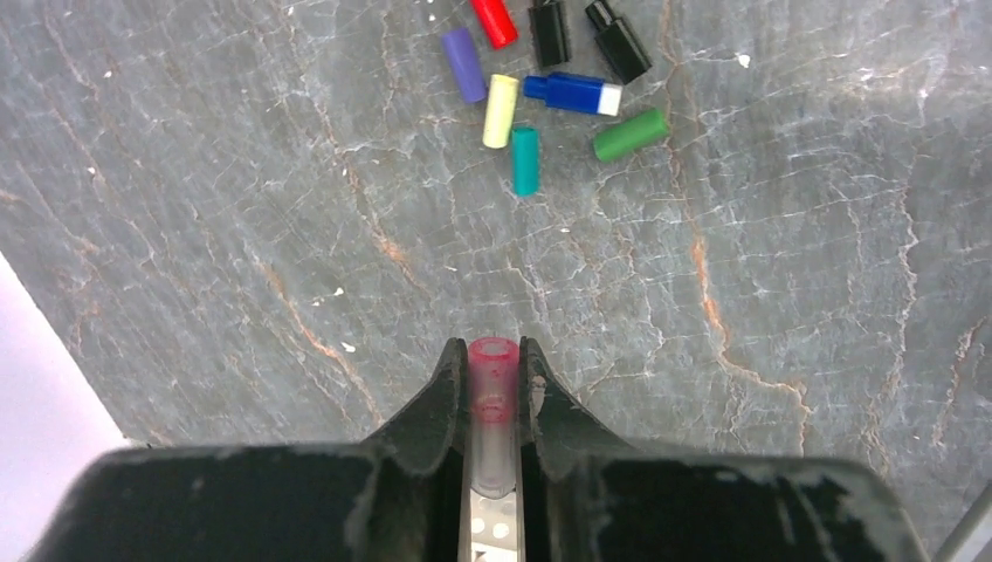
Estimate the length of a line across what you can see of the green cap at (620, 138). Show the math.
True size ≈ 3.1 cm
Edge pixels: (595, 151), (664, 119)
Size in the image = √((664 - 595)² + (151 - 119)²) = 76 px
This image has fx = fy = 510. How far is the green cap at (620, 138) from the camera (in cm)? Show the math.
Depth = focal length · true size / size in the image = 510 · 3.1 / 76 = 20.8 cm
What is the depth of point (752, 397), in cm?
27.9
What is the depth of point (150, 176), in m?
0.320
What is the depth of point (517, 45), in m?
0.217
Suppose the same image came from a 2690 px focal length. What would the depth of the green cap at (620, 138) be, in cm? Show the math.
Depth = focal length · true size / size in the image = 2690 · 3.1 / 76 = 109.7 cm
